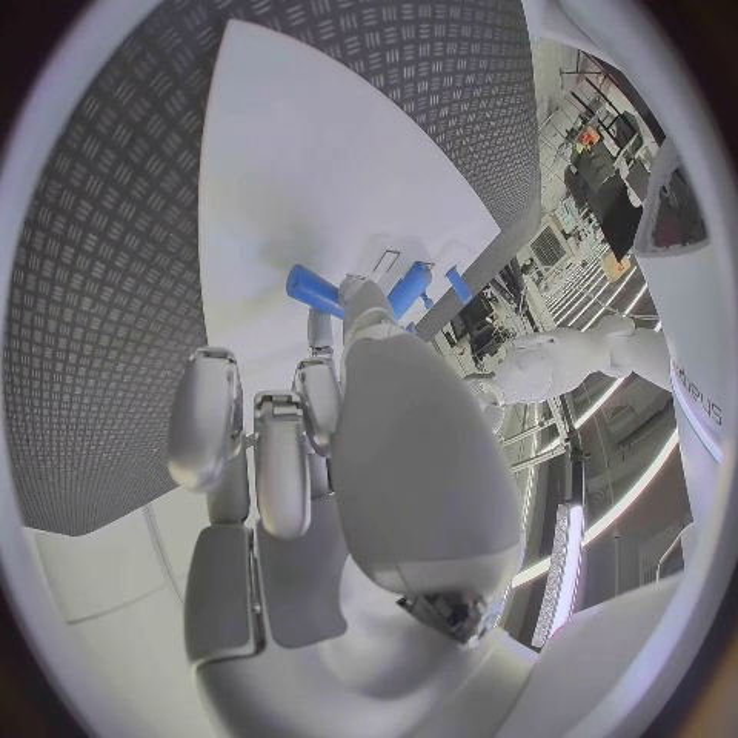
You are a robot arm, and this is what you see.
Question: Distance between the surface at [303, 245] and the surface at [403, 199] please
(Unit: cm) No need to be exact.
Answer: In the real scene, the surface at [303, 245] and the surface at [403, 199] are separated by 8cm, point to point.

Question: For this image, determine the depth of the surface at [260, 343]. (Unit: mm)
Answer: The distance between the lens and the surface at [260, 343] is 167mm.

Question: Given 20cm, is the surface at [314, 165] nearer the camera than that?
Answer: yep

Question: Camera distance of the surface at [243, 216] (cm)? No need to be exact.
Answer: The camera is separated from the surface at [243, 216] by 8cm.

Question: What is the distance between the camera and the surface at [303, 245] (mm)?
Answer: The range from the camera to the surface at [303, 245] is 118mm.

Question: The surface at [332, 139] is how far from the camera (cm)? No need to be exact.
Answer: The surface at [332, 139] lies at roughly 8cm from the camera.

